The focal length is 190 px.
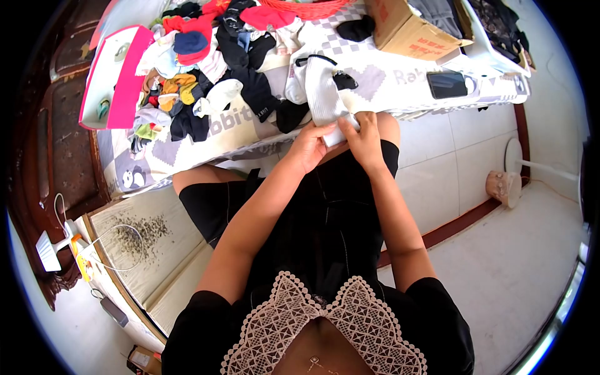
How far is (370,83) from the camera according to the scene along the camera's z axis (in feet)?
1.346

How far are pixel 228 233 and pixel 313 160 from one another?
0.215m

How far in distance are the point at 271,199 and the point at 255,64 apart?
31.8 cm

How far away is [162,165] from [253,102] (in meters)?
0.339

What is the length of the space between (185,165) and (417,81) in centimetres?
70.5

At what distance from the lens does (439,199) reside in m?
0.934

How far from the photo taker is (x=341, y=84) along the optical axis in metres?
0.386

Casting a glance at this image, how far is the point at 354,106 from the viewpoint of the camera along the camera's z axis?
0.431m

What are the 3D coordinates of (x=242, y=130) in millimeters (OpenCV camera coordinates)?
(-148, -137, 458)

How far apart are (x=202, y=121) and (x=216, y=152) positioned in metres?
0.099

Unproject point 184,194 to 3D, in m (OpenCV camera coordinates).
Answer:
(-0.347, 0.027, 0.500)

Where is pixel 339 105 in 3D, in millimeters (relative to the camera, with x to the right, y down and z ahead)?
(78, -162, 363)

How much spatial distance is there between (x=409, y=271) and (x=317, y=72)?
0.454 metres

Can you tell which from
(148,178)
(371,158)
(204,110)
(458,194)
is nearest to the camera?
(371,158)

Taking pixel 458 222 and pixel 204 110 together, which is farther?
pixel 458 222

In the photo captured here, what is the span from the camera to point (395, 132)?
0.470m

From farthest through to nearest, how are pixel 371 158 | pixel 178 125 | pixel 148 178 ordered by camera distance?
pixel 148 178, pixel 178 125, pixel 371 158

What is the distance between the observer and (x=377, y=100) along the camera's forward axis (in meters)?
0.423

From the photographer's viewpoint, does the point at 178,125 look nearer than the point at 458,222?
Yes

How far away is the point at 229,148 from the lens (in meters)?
0.482

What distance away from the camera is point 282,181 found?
1.172 ft

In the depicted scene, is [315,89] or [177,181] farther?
[177,181]

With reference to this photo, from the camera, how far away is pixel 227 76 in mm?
386
